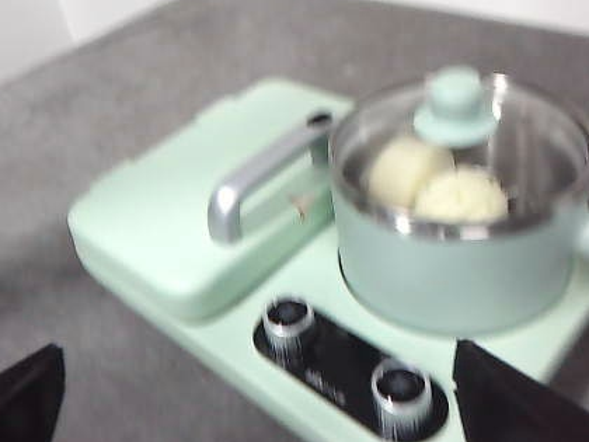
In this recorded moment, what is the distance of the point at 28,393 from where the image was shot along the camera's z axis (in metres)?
0.103

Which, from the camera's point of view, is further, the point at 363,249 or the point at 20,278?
the point at 20,278

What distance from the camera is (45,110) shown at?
0.813 m

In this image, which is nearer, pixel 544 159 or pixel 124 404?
pixel 544 159

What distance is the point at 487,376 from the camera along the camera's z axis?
10.7 cm

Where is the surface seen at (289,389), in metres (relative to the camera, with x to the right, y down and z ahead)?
(-0.003, 0.101, 0.382)

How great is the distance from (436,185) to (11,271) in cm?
39.8

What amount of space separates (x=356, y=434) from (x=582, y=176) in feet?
0.625

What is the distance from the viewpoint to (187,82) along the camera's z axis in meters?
0.826

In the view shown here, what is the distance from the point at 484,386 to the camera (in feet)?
0.353

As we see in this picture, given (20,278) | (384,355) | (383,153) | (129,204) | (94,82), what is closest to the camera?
(384,355)

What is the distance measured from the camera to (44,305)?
0.538 meters

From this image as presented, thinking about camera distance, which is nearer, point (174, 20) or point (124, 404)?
point (124, 404)

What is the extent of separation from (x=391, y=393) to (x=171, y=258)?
0.175 metres

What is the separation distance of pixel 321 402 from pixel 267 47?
2.000 ft

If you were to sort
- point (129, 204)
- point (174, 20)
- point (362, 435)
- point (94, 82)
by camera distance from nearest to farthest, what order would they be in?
point (362, 435) < point (129, 204) < point (94, 82) < point (174, 20)

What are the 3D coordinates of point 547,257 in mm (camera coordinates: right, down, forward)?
(143, 21, 369)

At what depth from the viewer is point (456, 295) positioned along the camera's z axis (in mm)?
374

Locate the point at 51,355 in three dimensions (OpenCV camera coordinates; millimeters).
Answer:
(-44, 25, 114)

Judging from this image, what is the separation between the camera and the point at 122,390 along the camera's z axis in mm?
460

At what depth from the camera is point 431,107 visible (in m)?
0.377

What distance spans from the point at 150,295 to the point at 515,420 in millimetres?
364

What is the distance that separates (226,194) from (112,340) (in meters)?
0.167
